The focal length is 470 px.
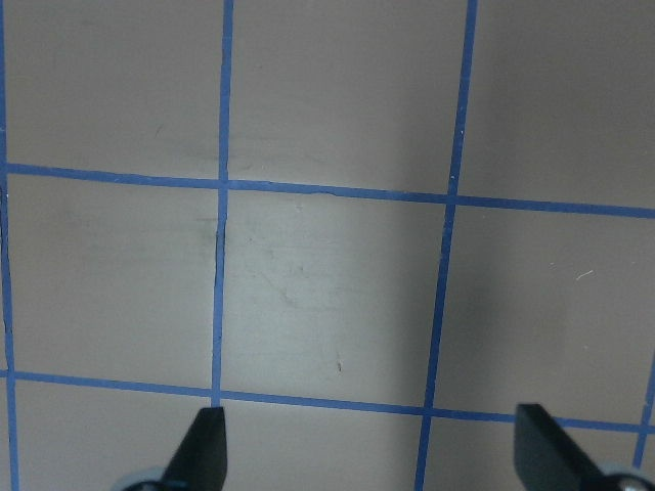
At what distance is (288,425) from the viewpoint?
0.541m

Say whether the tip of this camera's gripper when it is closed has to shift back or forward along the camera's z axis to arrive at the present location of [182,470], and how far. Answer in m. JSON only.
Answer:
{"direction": "back", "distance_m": 0.049}

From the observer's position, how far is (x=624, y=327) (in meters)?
0.506

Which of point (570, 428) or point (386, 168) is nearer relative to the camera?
point (386, 168)

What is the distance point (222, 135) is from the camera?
0.494m

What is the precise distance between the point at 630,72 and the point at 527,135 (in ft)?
0.378

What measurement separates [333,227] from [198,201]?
0.147 metres

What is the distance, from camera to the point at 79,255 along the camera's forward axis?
52.0cm

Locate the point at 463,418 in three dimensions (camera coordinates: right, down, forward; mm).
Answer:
(147, 195, 530)

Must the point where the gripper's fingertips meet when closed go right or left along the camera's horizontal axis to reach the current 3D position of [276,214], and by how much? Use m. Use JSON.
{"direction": "left", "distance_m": 0.071}

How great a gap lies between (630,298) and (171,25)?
0.556 m

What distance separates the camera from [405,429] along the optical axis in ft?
1.756

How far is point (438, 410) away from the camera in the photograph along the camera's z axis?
0.530m

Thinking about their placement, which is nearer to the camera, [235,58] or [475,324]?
[235,58]

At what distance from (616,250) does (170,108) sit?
0.488 metres

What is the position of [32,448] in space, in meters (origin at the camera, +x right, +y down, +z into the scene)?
(-0.357, 0.243, 0.560)

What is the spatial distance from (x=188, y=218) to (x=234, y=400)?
0.213 metres

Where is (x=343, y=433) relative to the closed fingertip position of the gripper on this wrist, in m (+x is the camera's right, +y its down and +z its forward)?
(0.001, 0.157, 0.379)

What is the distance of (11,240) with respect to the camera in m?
0.521

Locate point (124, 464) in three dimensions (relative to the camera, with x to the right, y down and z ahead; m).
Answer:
(-0.245, 0.261, 0.558)

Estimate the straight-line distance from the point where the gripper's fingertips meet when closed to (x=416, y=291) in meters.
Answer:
0.359

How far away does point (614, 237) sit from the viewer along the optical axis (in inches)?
19.37

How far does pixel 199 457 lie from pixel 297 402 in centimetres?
43.6

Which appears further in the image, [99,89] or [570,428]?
[570,428]

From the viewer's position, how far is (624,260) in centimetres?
49.5
